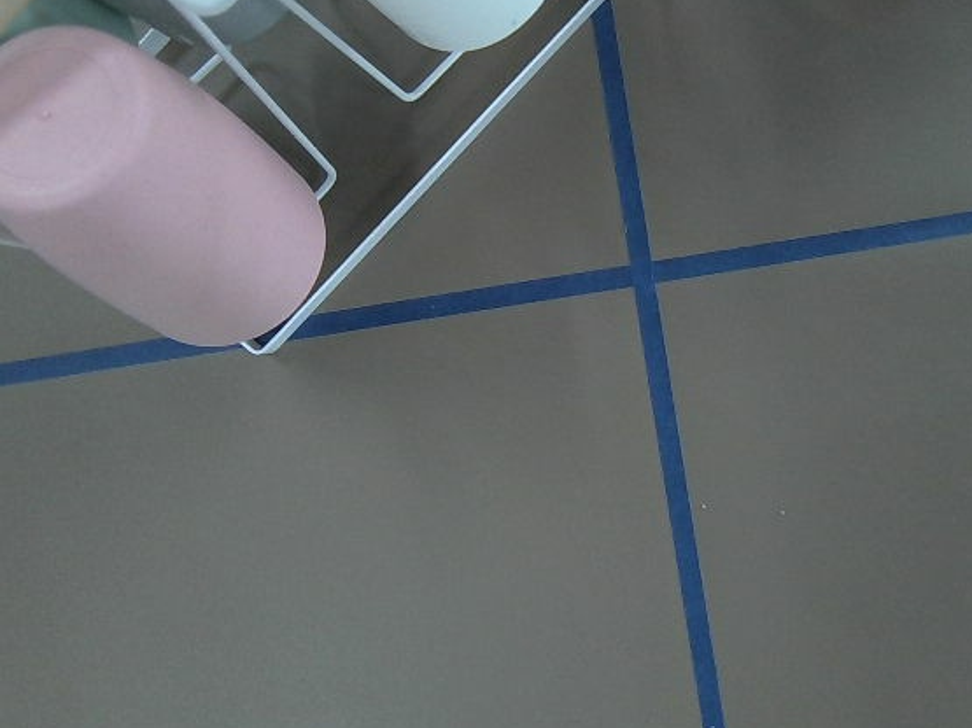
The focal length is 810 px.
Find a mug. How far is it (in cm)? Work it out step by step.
Position in the image: (147, 189)
Edge pixels: (77, 284), (204, 94)
Span in pixels = sqrt((204 - 77)**2 + (284 - 94)**2) = 229 px
Real span ~ 6.6 cm
Distance from the camera = focal length * real span / span in pixels = 810 * 6.6 / 229 = 23.3 cm
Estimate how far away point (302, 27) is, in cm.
36.0
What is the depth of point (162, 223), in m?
0.23
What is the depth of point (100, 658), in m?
0.36
